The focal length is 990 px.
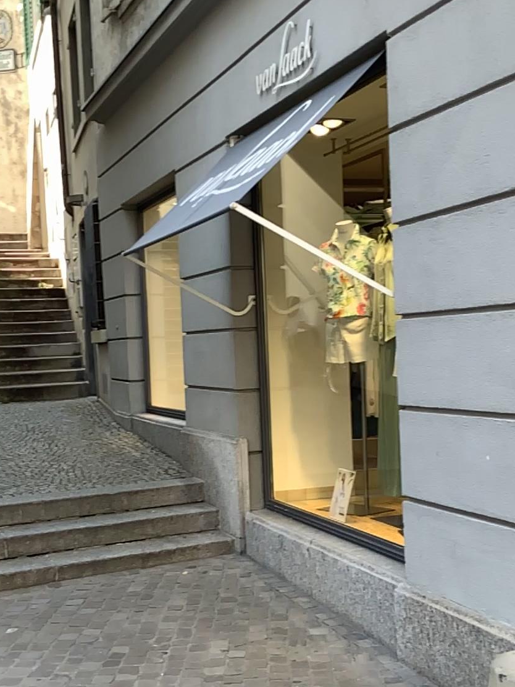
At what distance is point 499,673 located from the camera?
3.19 meters

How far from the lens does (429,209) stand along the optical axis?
4.09 meters

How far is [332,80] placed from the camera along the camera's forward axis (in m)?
4.98

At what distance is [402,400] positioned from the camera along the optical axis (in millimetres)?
4322

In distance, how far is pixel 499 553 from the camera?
12.3ft

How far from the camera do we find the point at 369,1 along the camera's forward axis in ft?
14.8

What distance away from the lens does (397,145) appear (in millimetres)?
4283
